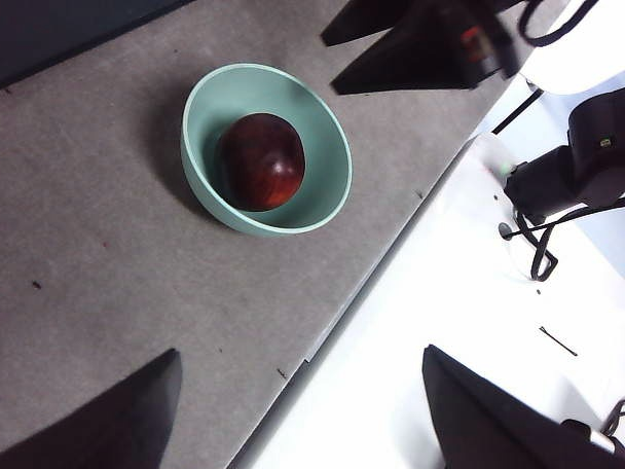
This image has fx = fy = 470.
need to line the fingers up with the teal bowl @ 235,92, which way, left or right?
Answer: left
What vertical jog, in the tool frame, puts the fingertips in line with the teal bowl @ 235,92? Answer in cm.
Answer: 5.8 centimetres up
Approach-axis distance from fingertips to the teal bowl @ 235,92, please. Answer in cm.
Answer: about 24.6 centimetres
